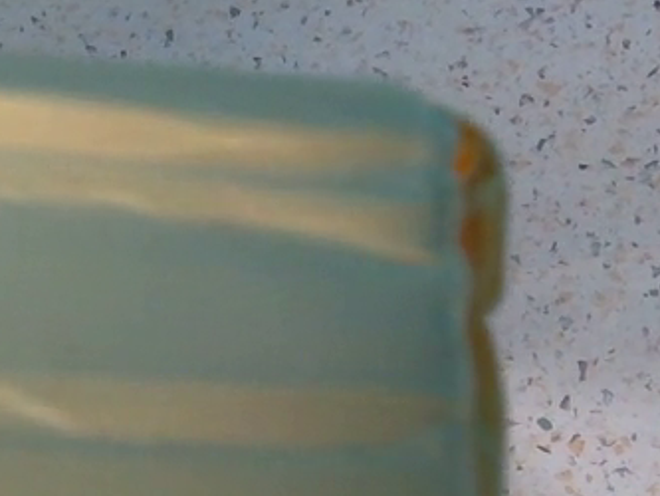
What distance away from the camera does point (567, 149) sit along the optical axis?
20.1 centimetres

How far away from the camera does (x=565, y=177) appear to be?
0.199 m

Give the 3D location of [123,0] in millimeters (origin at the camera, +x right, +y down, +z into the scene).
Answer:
(-62, -73, 235)

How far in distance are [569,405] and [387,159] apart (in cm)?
7.3

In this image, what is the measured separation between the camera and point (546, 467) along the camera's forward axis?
0.180 m

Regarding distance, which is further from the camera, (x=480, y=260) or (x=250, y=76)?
(x=250, y=76)

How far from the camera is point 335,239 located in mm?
176

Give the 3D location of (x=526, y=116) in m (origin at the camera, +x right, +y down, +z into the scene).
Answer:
(0.050, -0.033, 0.205)

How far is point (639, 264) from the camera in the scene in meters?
0.190

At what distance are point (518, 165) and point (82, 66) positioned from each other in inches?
4.83

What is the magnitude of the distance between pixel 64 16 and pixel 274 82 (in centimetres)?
7.4

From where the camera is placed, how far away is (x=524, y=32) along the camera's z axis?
212 millimetres

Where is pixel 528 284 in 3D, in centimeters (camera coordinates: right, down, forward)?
(4.8, 0.9, 19.3)

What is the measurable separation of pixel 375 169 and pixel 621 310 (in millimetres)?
67

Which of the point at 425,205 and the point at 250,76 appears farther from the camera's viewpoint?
the point at 250,76

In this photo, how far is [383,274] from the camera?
6.92 inches

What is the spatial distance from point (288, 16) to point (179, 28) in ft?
0.106

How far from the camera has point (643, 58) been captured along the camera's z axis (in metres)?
0.205

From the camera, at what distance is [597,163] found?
199mm

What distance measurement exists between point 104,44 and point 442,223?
4.59 inches
